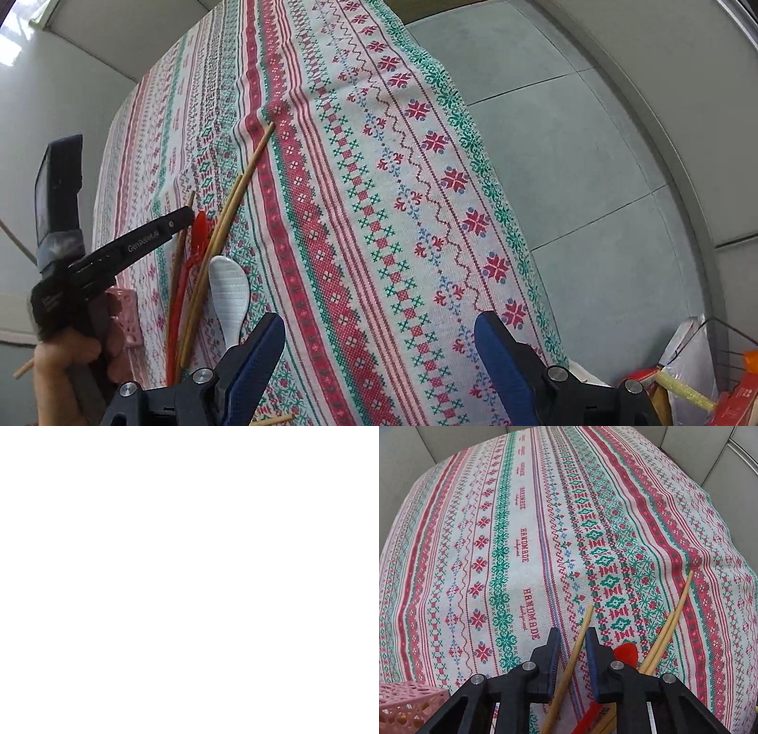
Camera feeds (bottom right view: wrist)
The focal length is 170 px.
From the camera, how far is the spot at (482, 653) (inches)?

4.8 in

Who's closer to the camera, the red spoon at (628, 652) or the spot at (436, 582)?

the red spoon at (628, 652)

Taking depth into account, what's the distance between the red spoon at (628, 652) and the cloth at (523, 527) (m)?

0.152 m

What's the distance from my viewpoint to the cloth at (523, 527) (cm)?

16.9 cm

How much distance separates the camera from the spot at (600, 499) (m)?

0.179 m

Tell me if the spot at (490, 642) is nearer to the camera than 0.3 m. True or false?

true

